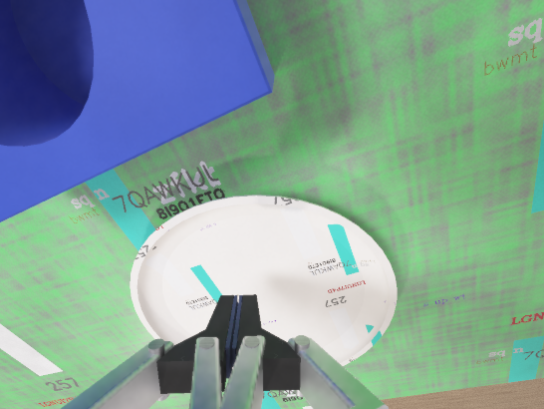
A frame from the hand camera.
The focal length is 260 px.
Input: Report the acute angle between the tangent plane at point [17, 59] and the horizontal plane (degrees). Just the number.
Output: 90
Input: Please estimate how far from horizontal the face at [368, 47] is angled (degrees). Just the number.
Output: 0
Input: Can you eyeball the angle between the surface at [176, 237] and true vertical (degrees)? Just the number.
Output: 69
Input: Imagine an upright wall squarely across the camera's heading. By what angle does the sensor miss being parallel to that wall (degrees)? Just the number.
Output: 61
